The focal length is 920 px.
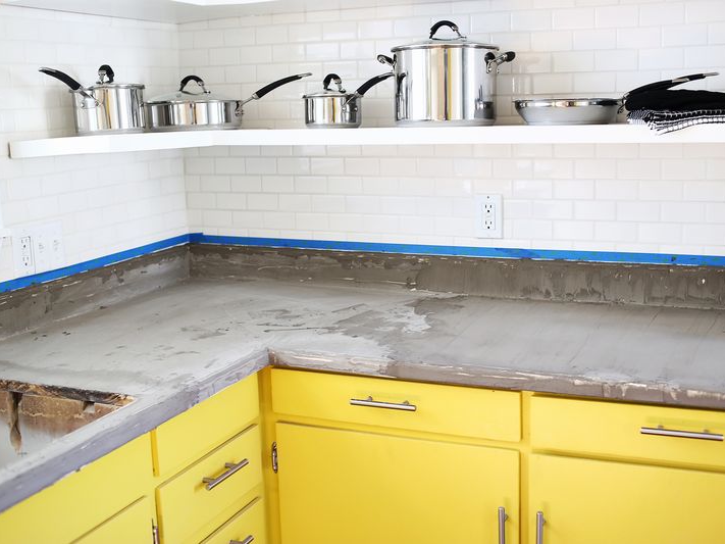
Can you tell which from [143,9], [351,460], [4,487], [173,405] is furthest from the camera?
[143,9]

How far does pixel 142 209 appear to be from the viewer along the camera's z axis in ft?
9.72

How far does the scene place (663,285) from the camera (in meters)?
2.61

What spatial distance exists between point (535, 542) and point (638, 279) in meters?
0.86

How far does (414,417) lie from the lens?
7.29ft

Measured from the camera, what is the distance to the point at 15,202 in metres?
2.44

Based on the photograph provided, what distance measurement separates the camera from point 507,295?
9.12 ft

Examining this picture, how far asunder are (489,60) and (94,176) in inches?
47.6

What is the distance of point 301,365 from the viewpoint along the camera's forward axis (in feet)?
7.49

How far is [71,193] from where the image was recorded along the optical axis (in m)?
2.65

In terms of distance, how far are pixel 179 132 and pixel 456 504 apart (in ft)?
4.43

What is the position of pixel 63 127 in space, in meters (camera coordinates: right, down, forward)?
(-0.85, -0.41, 2.60)

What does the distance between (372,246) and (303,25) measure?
0.74 meters

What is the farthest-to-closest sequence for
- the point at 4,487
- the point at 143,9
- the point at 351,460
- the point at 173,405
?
the point at 143,9
the point at 351,460
the point at 173,405
the point at 4,487

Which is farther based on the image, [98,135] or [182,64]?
[182,64]

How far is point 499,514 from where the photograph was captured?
7.13ft

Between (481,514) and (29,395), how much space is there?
1093 millimetres

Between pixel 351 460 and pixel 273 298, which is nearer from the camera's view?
pixel 351 460

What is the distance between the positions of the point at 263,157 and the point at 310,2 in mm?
545

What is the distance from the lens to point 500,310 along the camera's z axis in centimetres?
264

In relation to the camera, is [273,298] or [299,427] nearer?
[299,427]

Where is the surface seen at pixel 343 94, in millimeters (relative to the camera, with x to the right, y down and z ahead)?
(-56, -516, 2668)

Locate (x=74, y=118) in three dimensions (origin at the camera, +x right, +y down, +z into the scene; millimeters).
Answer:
(-821, -437, 2611)
